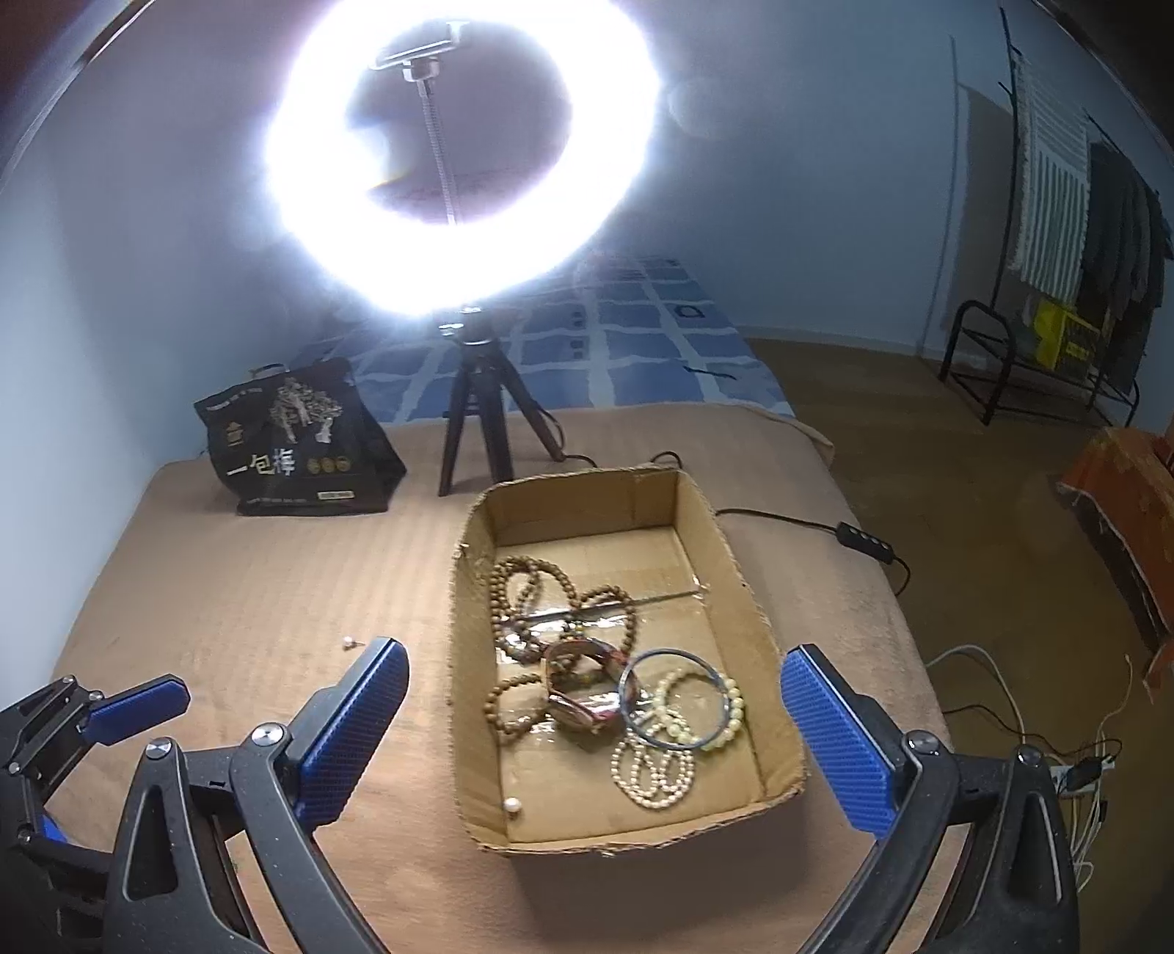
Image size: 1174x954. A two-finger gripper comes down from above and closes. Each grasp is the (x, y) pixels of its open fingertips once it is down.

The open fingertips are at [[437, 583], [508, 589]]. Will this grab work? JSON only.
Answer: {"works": true}

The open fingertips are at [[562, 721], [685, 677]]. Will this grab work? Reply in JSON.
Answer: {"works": false, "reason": "too_narrow"}

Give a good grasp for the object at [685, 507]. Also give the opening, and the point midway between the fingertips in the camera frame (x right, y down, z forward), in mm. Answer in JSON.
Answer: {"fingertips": [[619, 644], [633, 762]], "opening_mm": 84, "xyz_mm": [22, 120, 267]}

